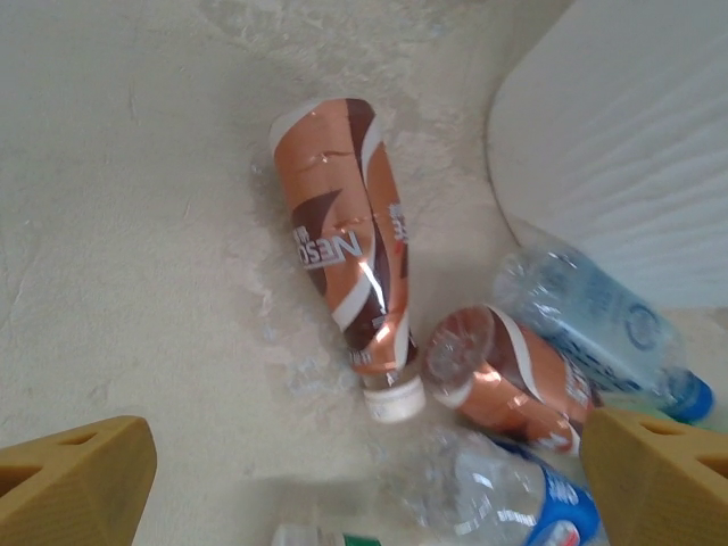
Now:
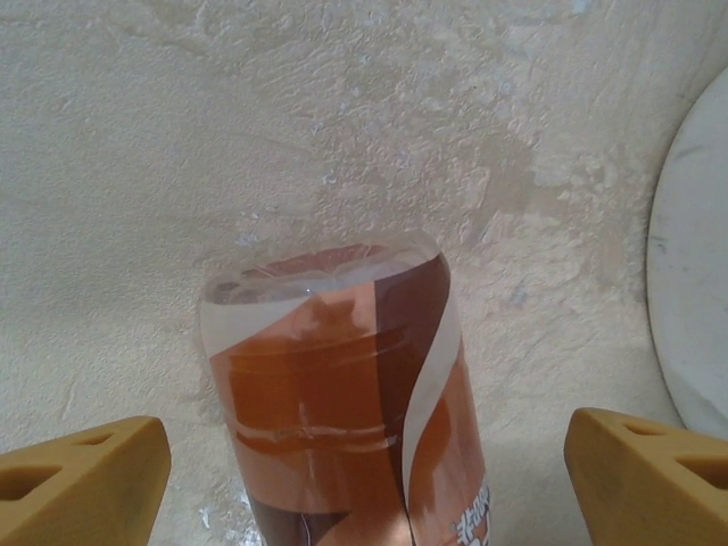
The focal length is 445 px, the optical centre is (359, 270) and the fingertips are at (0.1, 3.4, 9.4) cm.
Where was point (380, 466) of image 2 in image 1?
[353, 167]
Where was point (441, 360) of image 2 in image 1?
[374, 135]
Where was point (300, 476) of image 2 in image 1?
[319, 177]
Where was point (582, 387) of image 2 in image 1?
[461, 223]
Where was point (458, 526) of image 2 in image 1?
[389, 207]
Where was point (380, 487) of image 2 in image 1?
[353, 176]
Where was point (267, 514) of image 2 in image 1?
[303, 209]
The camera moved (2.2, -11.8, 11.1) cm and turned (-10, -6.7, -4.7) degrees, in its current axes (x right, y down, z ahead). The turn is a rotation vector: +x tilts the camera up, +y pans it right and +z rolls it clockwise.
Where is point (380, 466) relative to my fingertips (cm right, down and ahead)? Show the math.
Same point in image 1: (353, 167)
Lens distortion: small
Corrected for the turn = (353, 167) rotated by (10, 6.7, 4.7) degrees = (419, 82)
Disparity in y = 82 - 466 = -384 px
Pixels from centre = 82 - 270 = -188 px
Depth = (focal length * move down - pixels from centre * move ahead) / disparity = (445 * (-11.8) - (-188) * 11.1) / (-384) = (-5251 - (-2086.8)) / (-384) = -3164.2 / (-384) = 8.2 cm
Right of the camera = (x - centre x) * depth / focal length = (380 - 359) * 8.2 / 445 = 0.4 cm
Down from the camera = (y - centre y) * depth / focal length = (466 - 270) * 8.2 / 445 = 3.6 cm
From the fingertips = (right, down, depth) - fingertips = (0.4, 3.6, 8.2) - (0.1, 3.4, 9.4) = (0.3, 0.2, -1.2) cm
Between the fingers? yes
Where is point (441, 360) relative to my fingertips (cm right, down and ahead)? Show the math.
Same point in image 1: (374, 135)
Lens distortion: small
Corrected for the turn = (374, 135) rotated by (10, 6.7, 4.7) degrees = (445, 46)
Disparity in y = 46 - 360 = -314 px
Pixels from centre = 46 - 270 = -224 px
Depth = (focal length * move down - pixels from centre * move ahead) / disparity = (445 * (-11.8) - (-224) * 11.1) / (-314) = (-5251 - (-2486.4)) / (-314) = -2764.6 / (-314) = 8.8 cm
Right of the camera = (x - centre x) * depth / focal length = (441 - 359) * 8.8 / 445 = 1.6 cm
Down from the camera = (y - centre y) * depth / focal length = (360 - 270) * 8.8 / 445 = 1.8 cm
From the fingertips = (right, down, depth) - fingertips = (1.6, 1.8, 8.8) - (0.1, 3.4, 9.4) = (1.5, -1.6, -0.6) cm
Between the fingers? maybe
